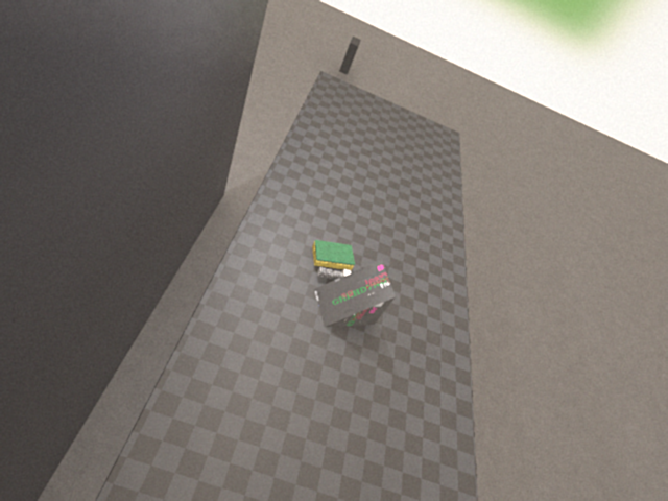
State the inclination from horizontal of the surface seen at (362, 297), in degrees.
42
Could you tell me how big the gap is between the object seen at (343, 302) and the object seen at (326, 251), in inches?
2.2
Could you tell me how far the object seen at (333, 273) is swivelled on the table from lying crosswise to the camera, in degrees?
0
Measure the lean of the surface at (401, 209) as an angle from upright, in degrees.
90
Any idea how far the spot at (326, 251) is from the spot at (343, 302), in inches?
6.3
